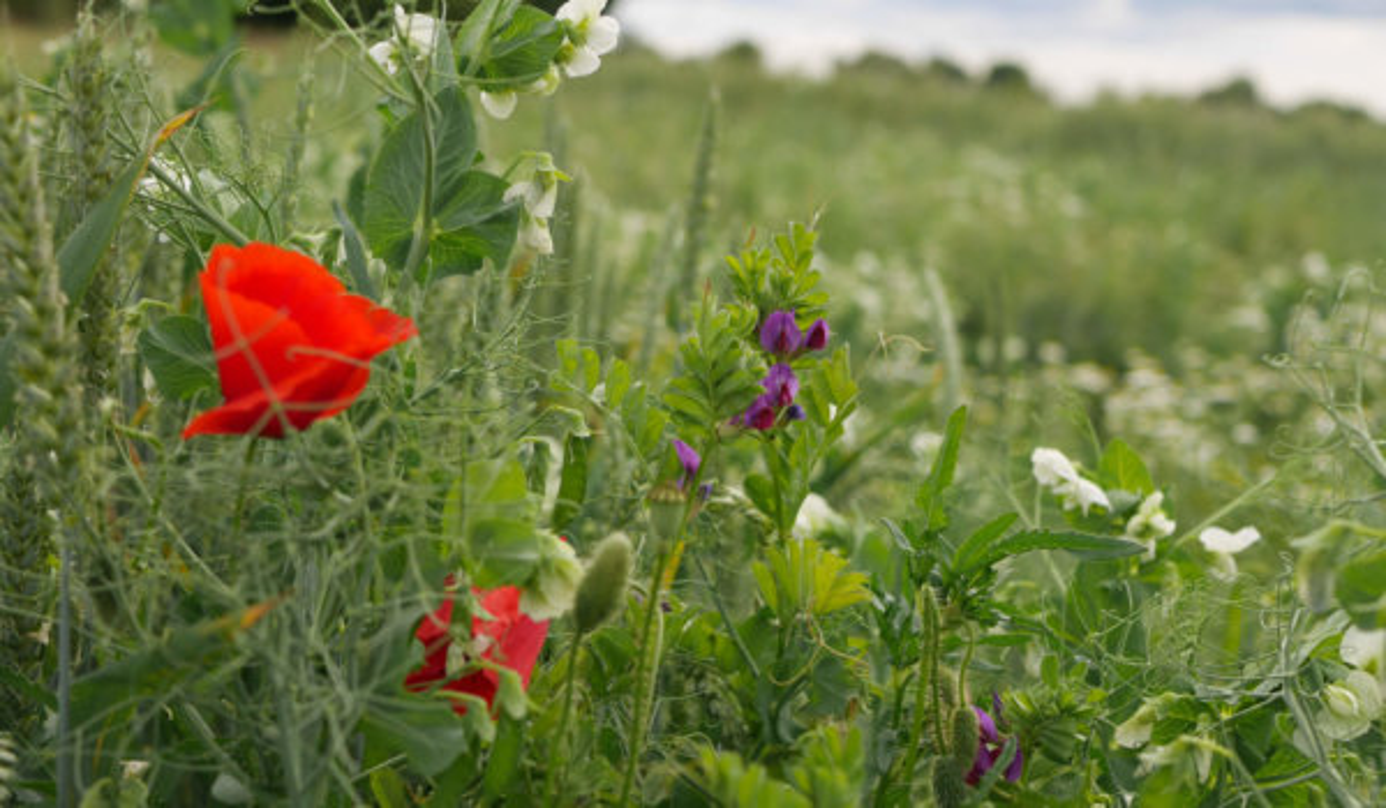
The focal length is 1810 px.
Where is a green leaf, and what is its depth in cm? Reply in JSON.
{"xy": [451, 195], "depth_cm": 50.1}
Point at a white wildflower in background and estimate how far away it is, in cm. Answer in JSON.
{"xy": [537, 202], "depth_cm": 50.5}
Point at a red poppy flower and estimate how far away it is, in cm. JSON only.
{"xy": [287, 340], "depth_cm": 42.1}
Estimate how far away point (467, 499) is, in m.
0.444
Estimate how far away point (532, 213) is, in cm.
50.5
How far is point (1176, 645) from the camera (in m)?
0.558
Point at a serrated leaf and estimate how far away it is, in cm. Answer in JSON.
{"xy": [1056, 543], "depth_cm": 50.3}
